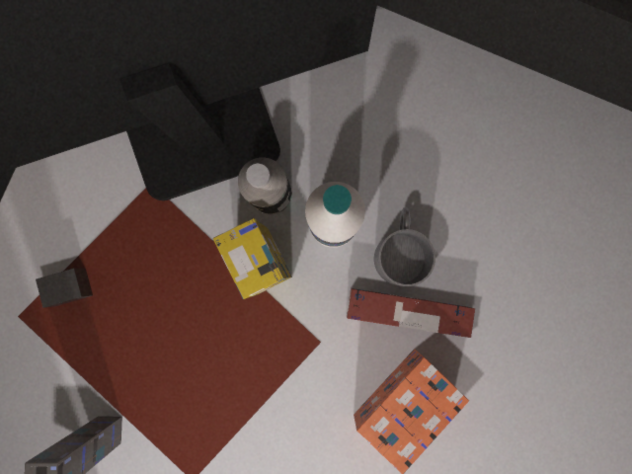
estimated depth of the block located at <63, 287>: 820 millimetres
estimated depth of the monitor located at <150, 49>: 555 millimetres
estimated depth of the bottle located at <265, 186>: 710 millimetres
estimated depth of the box located at <409, 411>: 753 millimetres
estimated depth of the surface at <252, 81>: 720 millimetres
estimated depth of the surface at <360, 317>: 810 millimetres
camera depth of the surface at <179, 301>: 856 millimetres
depth diff the surface at <18, 180> - the surface at <16, 163>: 142 millimetres
